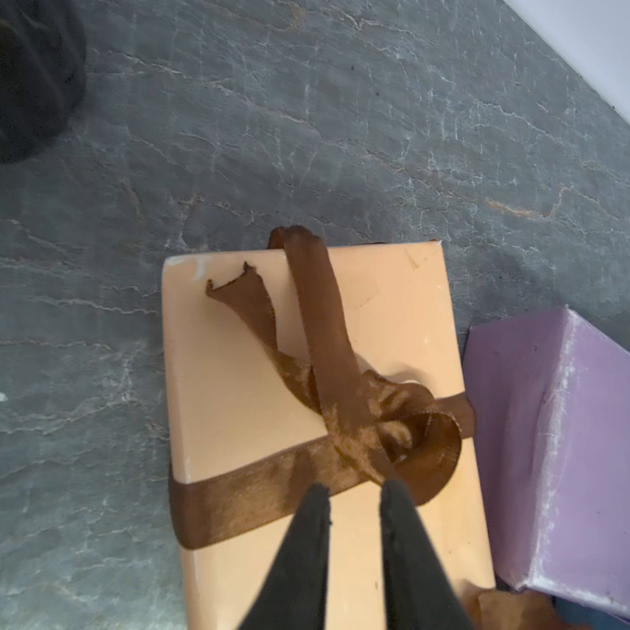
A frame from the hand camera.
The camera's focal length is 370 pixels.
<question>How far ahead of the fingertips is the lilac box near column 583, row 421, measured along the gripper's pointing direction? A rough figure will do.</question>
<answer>About 8 centimeters along the axis.</answer>
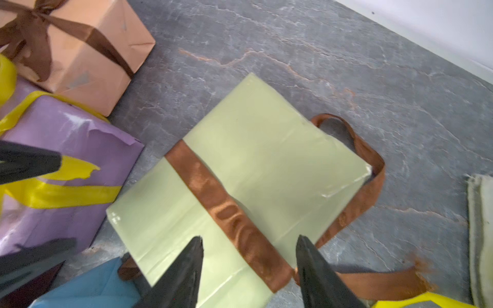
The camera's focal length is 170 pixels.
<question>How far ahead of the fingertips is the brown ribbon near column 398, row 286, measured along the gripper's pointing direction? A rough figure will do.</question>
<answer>About 3 centimeters along the axis.</answer>
